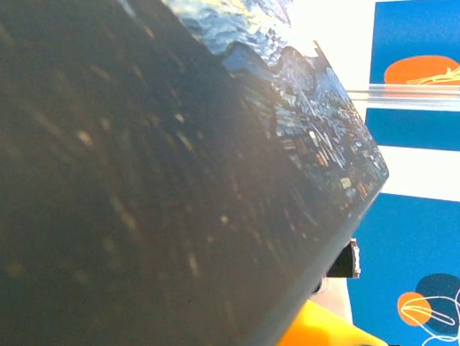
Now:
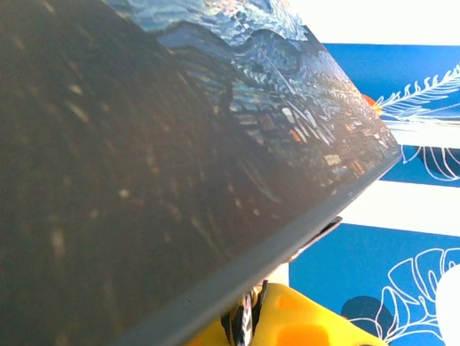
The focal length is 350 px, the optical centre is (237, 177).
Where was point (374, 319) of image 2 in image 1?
[453, 298]
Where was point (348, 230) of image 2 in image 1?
[424, 205]
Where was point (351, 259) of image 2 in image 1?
[427, 235]
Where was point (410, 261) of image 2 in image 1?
out of view
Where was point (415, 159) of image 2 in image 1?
out of view
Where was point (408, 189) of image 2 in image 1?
out of view
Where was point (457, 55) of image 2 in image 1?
out of view
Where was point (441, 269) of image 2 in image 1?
out of view
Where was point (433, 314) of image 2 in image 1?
out of view
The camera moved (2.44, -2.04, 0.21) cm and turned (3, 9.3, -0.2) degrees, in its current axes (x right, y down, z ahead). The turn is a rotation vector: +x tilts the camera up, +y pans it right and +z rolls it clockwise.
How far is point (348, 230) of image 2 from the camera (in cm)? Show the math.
Match in image 1: (424, 205)
Lens distortion: small
Corrected for the turn = (424, 205) rotated by (-3, -9.3, 0.2) degrees = (357, 222)
Parallax in x = 357 − 348 = 9 px, too small to triangulate
Estimated depth ≈ 78.7 cm
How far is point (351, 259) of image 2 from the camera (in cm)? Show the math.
Match in image 1: (427, 235)
Lens distortion: small
Corrected for the turn = (427, 235) rotated by (-3, -9.3, 0.2) degrees = (360, 250)
Parallax in x = 360 − 351 = 9 px, too small to triangulate
Estimated depth ≈ 76.2 cm
